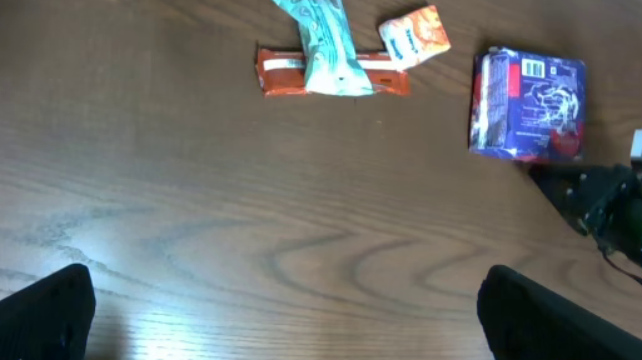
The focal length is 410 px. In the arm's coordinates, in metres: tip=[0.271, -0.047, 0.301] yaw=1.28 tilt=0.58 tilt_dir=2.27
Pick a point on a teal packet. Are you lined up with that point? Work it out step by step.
Teal packet: at (337, 76)
Going straight down, the gripper lands at: (170, 183)
Error right in the image ~ 0.143 m
Error up in the image ~ 0.102 m
Image right, in the arm's axes = (cos(yaw), sin(yaw)) = (cos(1.28), sin(1.28)) = (0.287, 0.958)
Image up, in the arm's axes = (-sin(yaw), cos(yaw)) = (-0.958, 0.287)
Move = error right * image right + error up * image up = 0.143 * (0.287, 0.958) + 0.102 * (-0.958, 0.287) = (-0.057, 0.166) m
Goal = tip + move = (0.271, -0.047) + (-0.057, 0.166) = (0.214, 0.119) m
Distance to move = sqrt((-0.057)**2 + 0.166**2) = 0.176 m
Lined up (within 0.02 m)? 0.176 >= 0.02, so no
